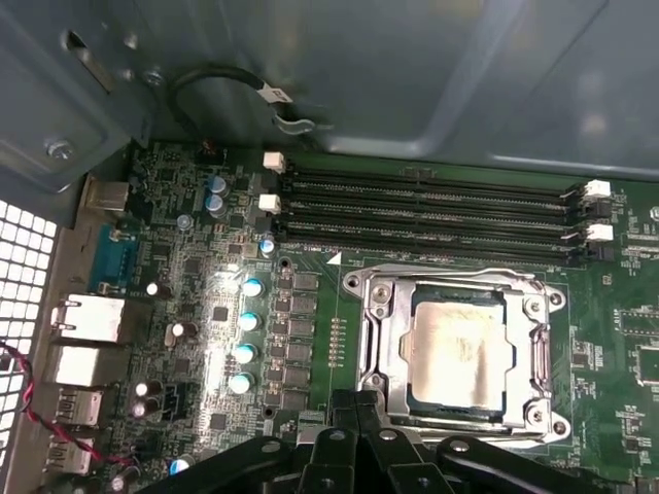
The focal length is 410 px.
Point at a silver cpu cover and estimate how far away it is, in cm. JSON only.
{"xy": [454, 342], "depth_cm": 17.6}
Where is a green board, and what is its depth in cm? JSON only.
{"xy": [604, 334], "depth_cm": 18.5}
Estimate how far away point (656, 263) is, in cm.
19.2
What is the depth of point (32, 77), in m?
0.108
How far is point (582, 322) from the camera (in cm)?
18.6
